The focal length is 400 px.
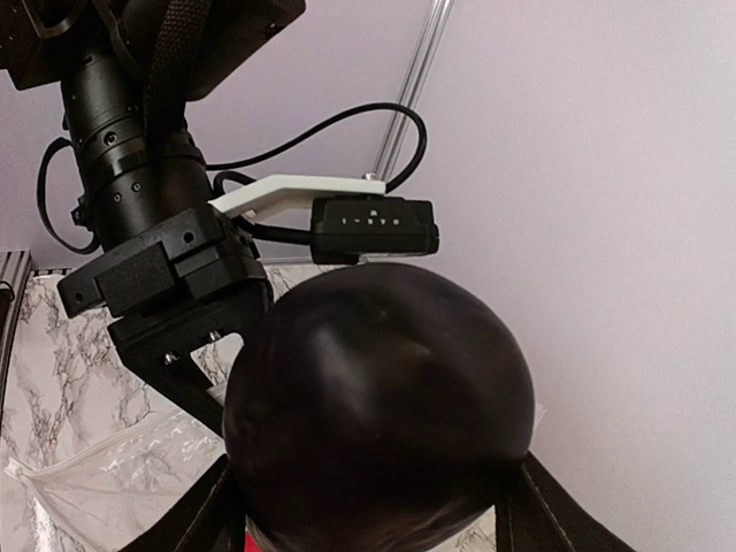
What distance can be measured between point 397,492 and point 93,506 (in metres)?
0.456

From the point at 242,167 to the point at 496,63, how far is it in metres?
0.501

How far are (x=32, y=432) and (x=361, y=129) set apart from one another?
0.786 meters

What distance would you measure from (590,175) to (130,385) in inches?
27.20

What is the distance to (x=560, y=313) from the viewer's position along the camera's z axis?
51.4cm

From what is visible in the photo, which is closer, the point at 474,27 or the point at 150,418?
the point at 150,418

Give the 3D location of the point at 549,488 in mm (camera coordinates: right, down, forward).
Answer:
(41, 46, 70)

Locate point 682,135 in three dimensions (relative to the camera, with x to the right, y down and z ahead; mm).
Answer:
(385, -164, 342)

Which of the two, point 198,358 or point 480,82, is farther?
point 480,82

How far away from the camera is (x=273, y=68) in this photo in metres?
0.625

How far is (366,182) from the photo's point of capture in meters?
0.156

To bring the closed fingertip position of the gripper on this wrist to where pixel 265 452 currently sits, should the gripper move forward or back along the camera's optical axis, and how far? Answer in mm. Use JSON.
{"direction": "back", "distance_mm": 24}

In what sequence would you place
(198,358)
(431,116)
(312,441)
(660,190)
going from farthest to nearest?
(431,116) → (198,358) → (660,190) → (312,441)

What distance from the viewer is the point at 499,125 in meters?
0.593

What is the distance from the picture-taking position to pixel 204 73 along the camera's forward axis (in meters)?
0.127

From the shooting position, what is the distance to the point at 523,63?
0.535 m

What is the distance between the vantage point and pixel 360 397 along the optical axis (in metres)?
0.065

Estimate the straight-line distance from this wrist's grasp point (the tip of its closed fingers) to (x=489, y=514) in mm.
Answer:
498

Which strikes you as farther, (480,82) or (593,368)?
(480,82)

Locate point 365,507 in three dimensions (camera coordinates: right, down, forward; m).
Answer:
(0.001, 0.044, 0.065)

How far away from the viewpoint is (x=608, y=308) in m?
0.448

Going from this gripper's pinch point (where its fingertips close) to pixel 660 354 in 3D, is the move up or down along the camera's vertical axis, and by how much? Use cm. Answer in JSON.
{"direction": "down", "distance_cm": 4.9}

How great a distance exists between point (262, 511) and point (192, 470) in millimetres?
424

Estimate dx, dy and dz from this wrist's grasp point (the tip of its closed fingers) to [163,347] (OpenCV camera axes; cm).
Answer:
(-7.5, -2.3, 4.3)

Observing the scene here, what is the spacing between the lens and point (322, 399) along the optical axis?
6.6cm

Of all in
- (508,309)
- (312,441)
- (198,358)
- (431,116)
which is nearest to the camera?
(312,441)

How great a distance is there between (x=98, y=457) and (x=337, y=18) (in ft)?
2.532
